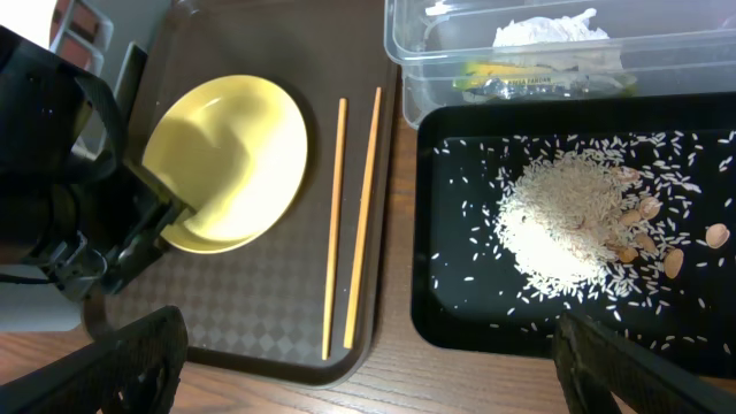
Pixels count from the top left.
Please estimate how far the shallow black rectangular tray at pixel <461, 306> lies ahead of the gripper tips along its pointing axis.
A: 7 in
B: 26 in
C: 13 in
Answer:
A
Which side of the fingers is the shallow black rectangular tray at pixel <461, 306> on, and how far over?
A: 3 in right
B: 3 in left
Answer:
A
Distance of the dark brown plastic serving tray at pixel <246, 292> from the lens?
A: 14 in
B: 27 in
C: 38 in
D: 19 in
Answer:
A
Would you say the thin wooden chopstick at pixel <351, 321> is less than 4 in from the gripper's fingertips?
A: Yes
B: No
Answer:
B
how far left or right do the fingers have to go to be in line with the dark brown plastic serving tray at pixel <246, 292>
A: 4 in right
B: 4 in left
Answer:
B
